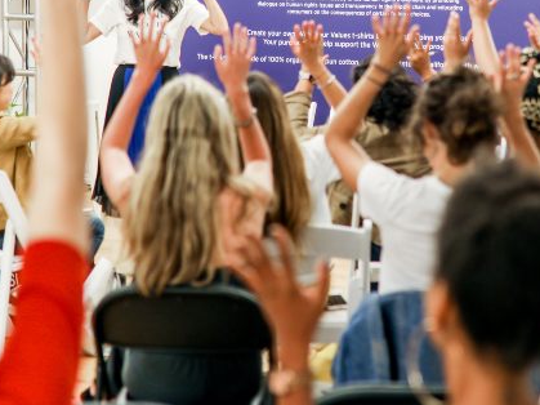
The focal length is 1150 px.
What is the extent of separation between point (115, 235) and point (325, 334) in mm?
4286

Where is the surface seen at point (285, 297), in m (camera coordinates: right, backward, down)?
(0.02, -1.33, 0.11)

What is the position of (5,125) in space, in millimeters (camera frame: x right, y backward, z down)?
(-1076, -4772, -317)

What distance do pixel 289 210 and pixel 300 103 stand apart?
135cm

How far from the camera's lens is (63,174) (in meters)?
1.22

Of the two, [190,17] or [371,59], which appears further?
[190,17]

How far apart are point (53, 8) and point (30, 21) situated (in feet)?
26.3

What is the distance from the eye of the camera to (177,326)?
106 inches

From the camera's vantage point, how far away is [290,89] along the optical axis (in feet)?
27.0

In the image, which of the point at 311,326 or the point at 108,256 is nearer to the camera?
the point at 311,326

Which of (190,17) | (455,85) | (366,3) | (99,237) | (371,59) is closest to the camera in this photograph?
(455,85)

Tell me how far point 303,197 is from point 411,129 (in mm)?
551

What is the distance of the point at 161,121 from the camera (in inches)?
111

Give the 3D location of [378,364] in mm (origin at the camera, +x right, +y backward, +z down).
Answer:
(234, -2493, 347)

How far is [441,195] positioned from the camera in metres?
2.62

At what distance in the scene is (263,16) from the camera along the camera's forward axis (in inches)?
326

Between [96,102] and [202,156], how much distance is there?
612 centimetres

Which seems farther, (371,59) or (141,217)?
(371,59)

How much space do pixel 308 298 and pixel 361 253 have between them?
196 cm

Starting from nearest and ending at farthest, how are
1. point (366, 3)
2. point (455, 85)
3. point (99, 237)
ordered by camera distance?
point (455, 85)
point (99, 237)
point (366, 3)

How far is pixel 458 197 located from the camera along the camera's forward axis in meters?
1.26

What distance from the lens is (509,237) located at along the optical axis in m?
1.19

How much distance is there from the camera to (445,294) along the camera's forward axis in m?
1.23
